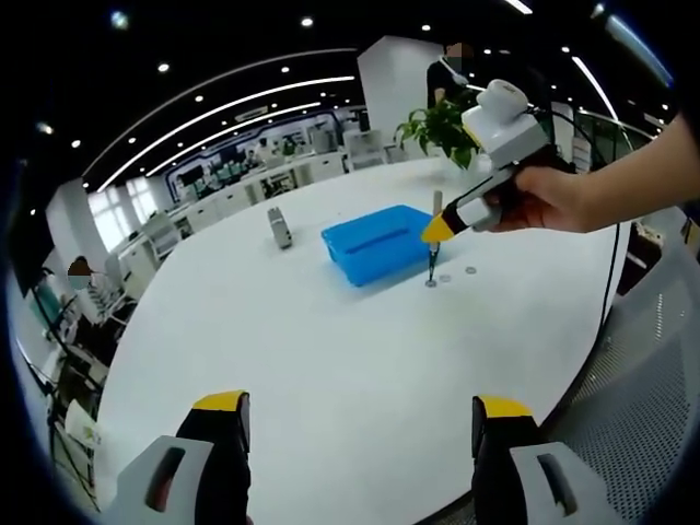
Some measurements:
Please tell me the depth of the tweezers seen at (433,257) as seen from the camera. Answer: 0.29m
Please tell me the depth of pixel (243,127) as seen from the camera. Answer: 3.96m
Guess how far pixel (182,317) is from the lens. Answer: 0.35m
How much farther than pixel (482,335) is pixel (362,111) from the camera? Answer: 4.37m
